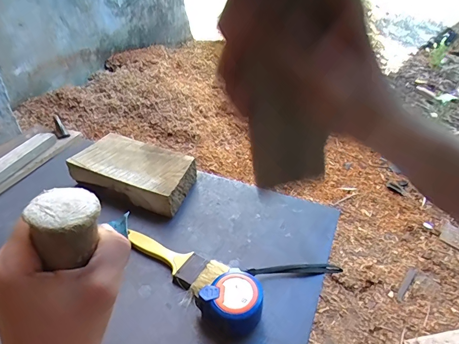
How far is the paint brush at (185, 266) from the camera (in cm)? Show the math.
Edges: (128, 234), (229, 270)
Physical size across the view ≈ 14.2 cm
Apparent size = √((229 − 128)² + (270 − 234)²) = 107 px
Focal length ≈ 340 px
Depth = focal length × physical size / apparent size = 340 × 14.2 / 107 = 45.1 cm
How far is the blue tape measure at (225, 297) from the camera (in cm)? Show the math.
Edges: (195, 301), (263, 301)
Physical size across the view ≈ 7.6 cm
Apparent size = 263 − 195 = 68 px
Depth = focal length × physical size / apparent size = 340 × 7.6 / 68 = 38.0 cm
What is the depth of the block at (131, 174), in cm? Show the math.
Edges: (66, 158), (185, 197)
Physical size across the view ≈ 21.3 cm
Apparent size = √((185 − 66)² + (197 − 158)²) = 125 px
Depth = focal length × physical size / apparent size = 340 × 21.3 / 125 = 57.9 cm
